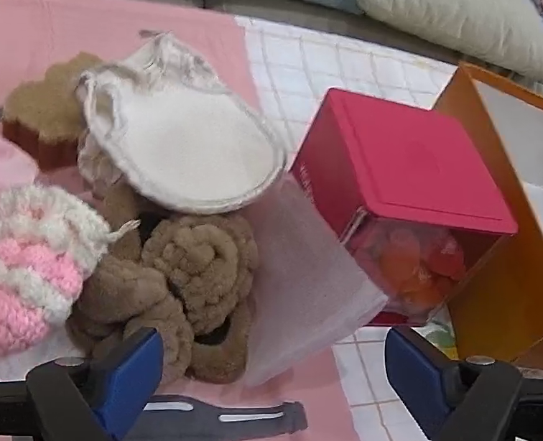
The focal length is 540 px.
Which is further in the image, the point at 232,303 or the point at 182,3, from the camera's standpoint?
the point at 182,3

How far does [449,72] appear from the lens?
71.4 centimetres

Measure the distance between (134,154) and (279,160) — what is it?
0.101m

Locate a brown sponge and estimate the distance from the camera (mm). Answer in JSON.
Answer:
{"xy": [49, 108], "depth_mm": 372}

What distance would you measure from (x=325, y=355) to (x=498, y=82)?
33.2 cm

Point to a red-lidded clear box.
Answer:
(404, 197)

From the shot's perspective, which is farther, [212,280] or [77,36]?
[77,36]

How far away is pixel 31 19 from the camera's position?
49.0 cm

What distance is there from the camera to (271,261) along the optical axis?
342 mm

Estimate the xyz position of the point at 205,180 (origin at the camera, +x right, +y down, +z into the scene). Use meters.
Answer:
(-0.042, -0.025, 0.339)

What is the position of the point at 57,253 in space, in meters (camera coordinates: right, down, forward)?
(-0.101, 0.016, 0.240)

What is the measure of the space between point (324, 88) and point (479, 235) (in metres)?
0.304

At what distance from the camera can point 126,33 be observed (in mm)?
523

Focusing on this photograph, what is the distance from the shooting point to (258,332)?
1.038 ft

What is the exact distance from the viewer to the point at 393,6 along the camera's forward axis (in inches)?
27.04

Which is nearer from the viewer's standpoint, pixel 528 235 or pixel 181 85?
pixel 528 235

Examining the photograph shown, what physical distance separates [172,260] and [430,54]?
2.101 ft

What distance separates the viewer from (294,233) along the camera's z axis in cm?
33.7

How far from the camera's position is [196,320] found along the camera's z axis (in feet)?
0.984

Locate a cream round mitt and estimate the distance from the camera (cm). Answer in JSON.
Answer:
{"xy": [178, 133], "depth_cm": 35.6}

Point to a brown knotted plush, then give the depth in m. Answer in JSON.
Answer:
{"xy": [192, 284], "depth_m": 0.295}
